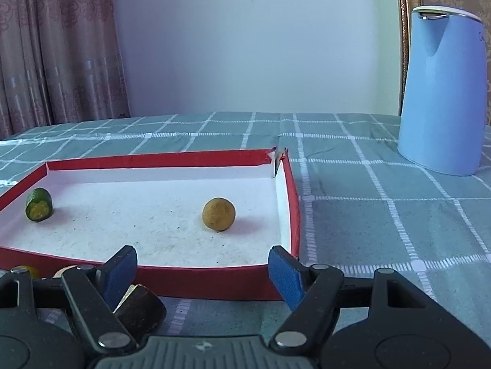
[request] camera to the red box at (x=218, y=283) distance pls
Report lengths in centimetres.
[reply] 18.5 cm.
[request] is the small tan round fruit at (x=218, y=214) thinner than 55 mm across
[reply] Yes.
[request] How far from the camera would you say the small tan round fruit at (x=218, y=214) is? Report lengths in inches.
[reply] 10.2 in.
